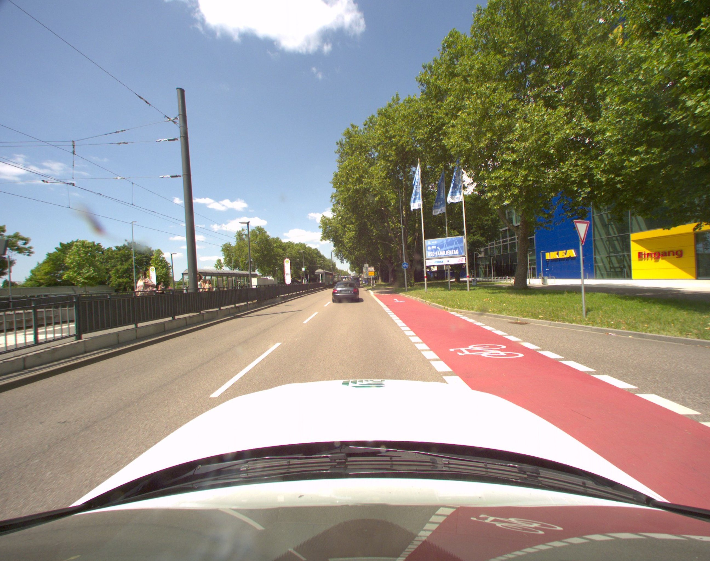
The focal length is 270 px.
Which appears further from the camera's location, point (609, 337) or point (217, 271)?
point (217, 271)

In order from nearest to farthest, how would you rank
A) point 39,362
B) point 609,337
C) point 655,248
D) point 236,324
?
point 39,362
point 609,337
point 236,324
point 655,248

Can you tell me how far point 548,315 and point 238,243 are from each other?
7530 cm

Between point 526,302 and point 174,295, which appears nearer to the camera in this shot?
point 174,295

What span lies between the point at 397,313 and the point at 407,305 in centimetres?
322

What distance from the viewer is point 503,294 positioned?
1548 centimetres

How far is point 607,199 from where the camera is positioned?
13.6 m

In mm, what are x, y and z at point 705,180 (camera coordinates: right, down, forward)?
(11302, -3181, 8699)

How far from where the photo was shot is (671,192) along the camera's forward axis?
32.5ft

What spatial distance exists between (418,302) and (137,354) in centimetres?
1334

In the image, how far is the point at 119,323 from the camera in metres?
6.58

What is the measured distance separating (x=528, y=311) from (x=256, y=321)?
32.7 feet

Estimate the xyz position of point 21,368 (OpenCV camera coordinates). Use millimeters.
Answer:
(-5741, 1504, 4509)

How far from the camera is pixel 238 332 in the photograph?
26.7 ft

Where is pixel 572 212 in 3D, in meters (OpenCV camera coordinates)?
(11.47, -3.57, 14.37)

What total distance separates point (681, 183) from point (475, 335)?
9.94 m

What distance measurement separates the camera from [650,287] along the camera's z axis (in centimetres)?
2150

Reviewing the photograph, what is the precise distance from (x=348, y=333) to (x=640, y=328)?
24.1 ft

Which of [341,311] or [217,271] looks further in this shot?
[217,271]

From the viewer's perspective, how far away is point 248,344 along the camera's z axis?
21.2ft

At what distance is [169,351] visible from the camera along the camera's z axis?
598 centimetres

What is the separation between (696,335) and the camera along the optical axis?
5.74 metres

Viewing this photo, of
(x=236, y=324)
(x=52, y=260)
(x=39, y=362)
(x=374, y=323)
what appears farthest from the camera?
(x=52, y=260)
